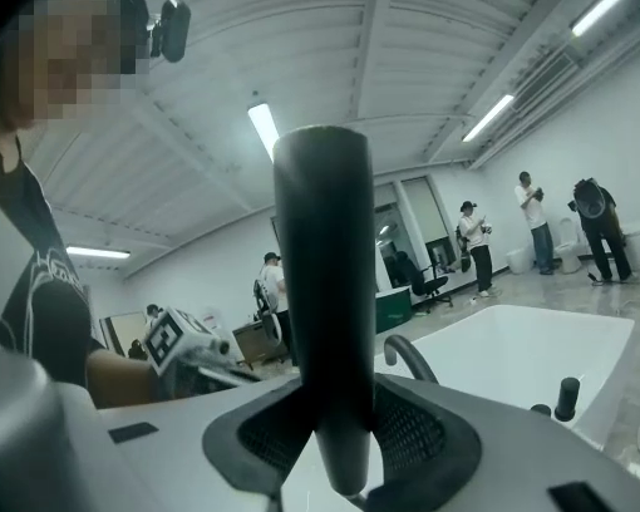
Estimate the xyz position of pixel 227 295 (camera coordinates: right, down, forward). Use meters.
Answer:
(-1.669, 0.672, 3.242)

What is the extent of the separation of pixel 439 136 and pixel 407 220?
155.3cm

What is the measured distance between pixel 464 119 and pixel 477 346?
294.8 centimetres

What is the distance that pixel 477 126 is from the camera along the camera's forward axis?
6.183 feet

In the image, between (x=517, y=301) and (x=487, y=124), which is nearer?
(x=517, y=301)

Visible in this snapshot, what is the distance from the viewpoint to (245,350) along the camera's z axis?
2.70 m

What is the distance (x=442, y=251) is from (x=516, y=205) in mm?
1739

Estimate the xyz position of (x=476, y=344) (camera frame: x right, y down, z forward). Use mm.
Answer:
(715, 397, 631)

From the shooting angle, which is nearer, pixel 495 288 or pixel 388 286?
pixel 495 288

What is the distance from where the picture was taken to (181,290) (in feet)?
10.76

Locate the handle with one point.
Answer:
(321, 295)

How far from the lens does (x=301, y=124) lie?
1.90 meters

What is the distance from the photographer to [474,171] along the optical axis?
3.11 metres

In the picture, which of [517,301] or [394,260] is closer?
[517,301]

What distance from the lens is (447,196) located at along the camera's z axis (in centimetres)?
313.7

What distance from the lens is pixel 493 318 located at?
65.7cm

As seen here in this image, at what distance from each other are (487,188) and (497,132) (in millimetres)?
1238

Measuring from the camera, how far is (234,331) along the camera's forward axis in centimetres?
270.4
